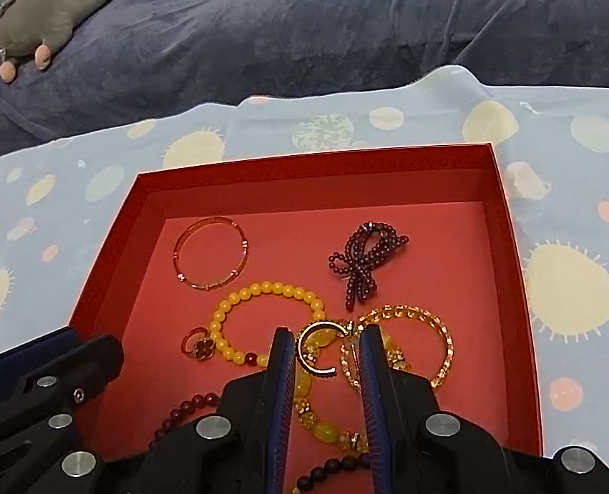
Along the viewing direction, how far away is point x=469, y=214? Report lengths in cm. 27.2 cm
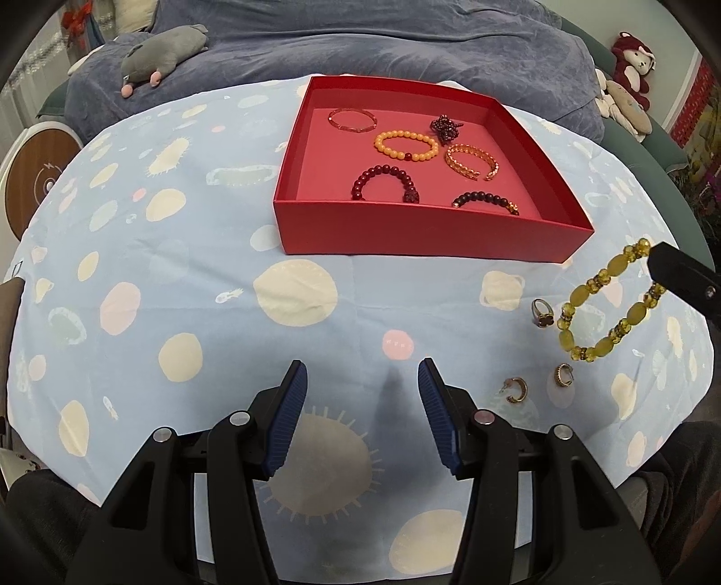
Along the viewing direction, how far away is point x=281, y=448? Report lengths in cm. 7.8 cm
